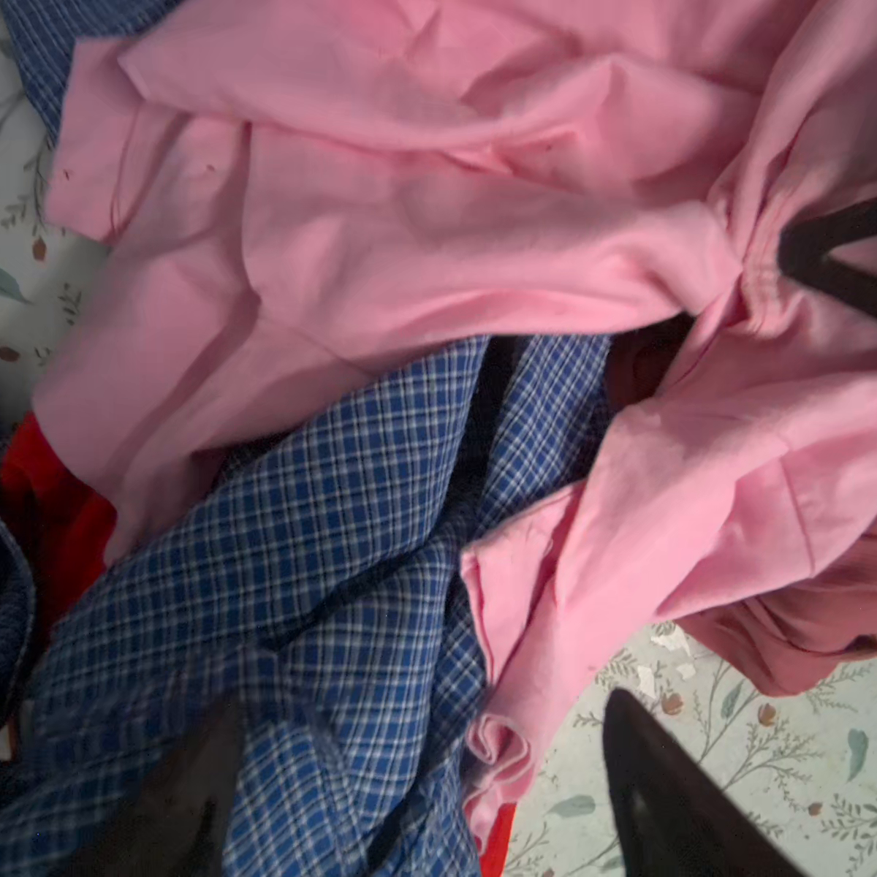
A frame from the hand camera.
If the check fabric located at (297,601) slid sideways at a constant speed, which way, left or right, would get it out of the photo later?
right
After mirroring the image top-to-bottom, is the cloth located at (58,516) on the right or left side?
left
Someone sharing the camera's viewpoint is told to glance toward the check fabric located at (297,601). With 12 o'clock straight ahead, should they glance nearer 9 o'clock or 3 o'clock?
9 o'clock
